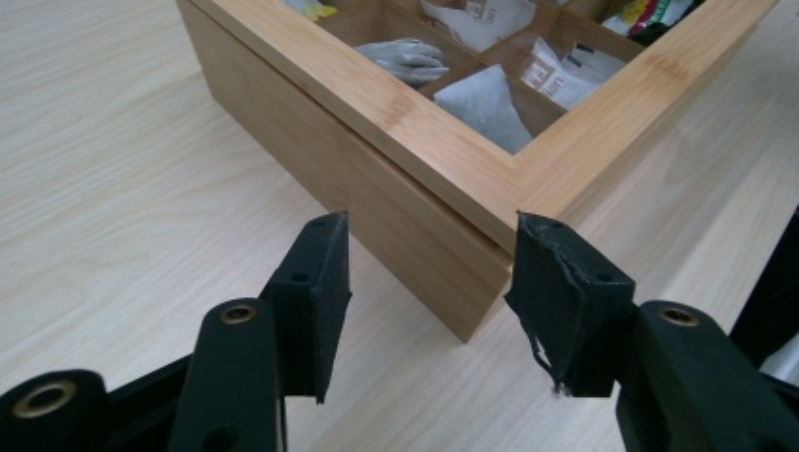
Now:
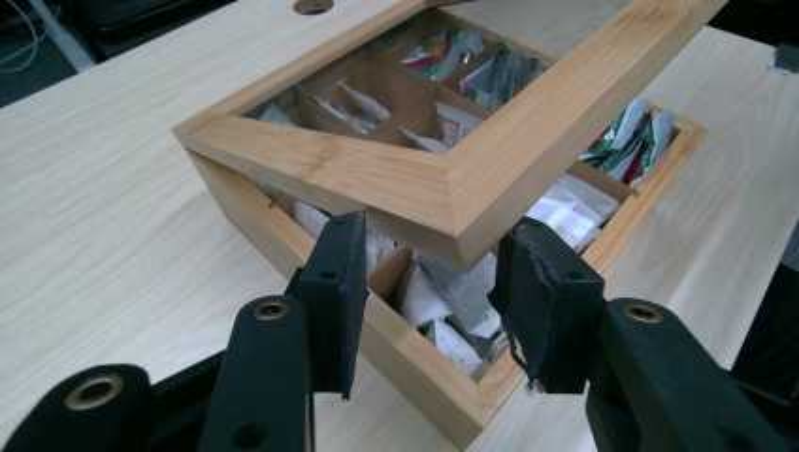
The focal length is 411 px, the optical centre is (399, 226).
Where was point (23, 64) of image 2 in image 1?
out of view
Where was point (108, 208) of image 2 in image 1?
[76, 76]
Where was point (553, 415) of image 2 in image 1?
hidden
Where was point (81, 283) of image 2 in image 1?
[38, 146]
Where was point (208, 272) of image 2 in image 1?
[188, 147]
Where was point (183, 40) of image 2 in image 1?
out of view
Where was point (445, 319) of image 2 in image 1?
hidden
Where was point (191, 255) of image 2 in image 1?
[169, 129]
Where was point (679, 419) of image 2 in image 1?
on the gripper
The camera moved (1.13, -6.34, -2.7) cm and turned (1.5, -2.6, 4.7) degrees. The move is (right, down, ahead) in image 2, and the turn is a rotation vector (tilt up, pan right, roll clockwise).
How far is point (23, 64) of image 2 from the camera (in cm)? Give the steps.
In image 1: out of view, so can't triangulate
Estimated depth: about 152.3 cm
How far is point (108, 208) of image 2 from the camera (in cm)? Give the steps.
In image 1: (76, 76)
Lens distortion: small
Without the rotation = (76, 76) rotated by (-1.5, 2.6, -4.7) degrees = (97, 118)
Disparity in y = 118 - 208 = -90 px
Pixels from centre = 118 - 226 = -108 px
Depth = (focal length * move down - pixels from centre * move ahead) / disparity = (411 * (-6.34) - (-108) * (-2.7)) / (-90) = (-2605.74 - 291.6) / (-90) = -2897.34 / (-90) = 32.2 cm
